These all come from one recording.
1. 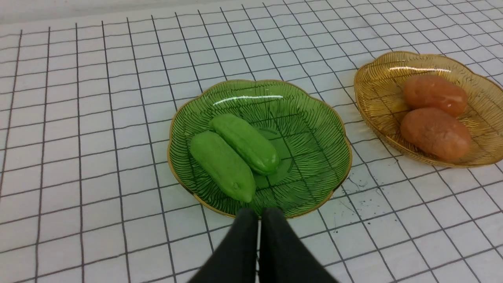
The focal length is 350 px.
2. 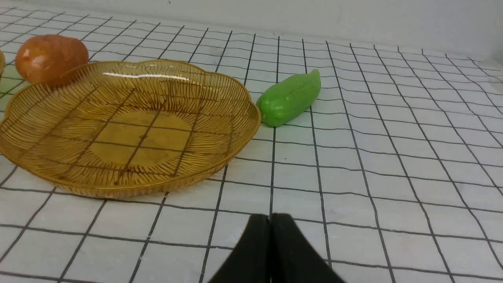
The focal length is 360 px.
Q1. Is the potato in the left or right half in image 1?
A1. Right

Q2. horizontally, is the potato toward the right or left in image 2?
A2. Left

